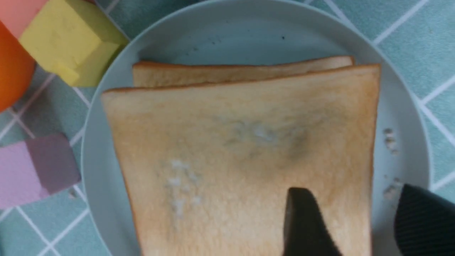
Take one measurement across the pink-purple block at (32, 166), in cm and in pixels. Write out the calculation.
Real size ≈ 3.3 cm
Edges: (24, 140), (42, 198)
Apparent size = √((42 - 24)² + (198 - 140)²) = 61 px
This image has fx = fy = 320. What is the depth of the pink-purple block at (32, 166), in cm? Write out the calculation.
Distance = focal length · real size / apparent size = 320 · 3.3 / 61 = 17.3 cm
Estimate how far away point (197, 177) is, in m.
0.151
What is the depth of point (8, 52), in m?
0.171
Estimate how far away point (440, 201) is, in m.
0.100
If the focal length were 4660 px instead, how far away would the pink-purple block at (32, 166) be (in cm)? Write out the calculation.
Distance = focal length · real size / apparent size = 4660 · 3.3 / 61 = 252.1 cm
